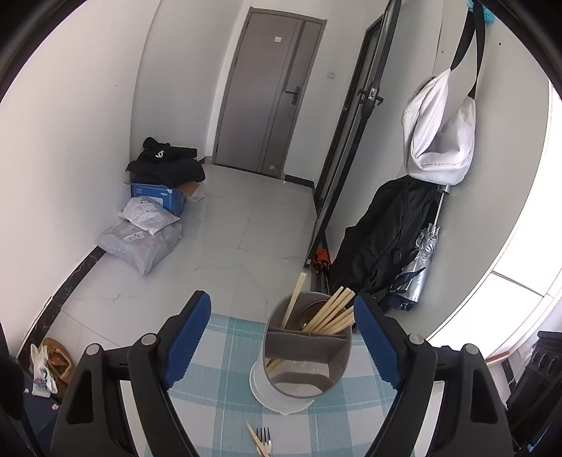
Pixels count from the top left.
- does the spot at (295, 198) sit further than 4 m away from the lens
True or false?
- False
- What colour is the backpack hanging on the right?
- The backpack is black.
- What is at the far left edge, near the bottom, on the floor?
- A pair of shoes
- I want to know how far the checked cloth at (214, 383) is from the camera.
- Seen from the camera, the checked cloth at (214, 383) lies at a depth of 0.28 m.
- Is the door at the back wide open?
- No, the door at the back is closed.
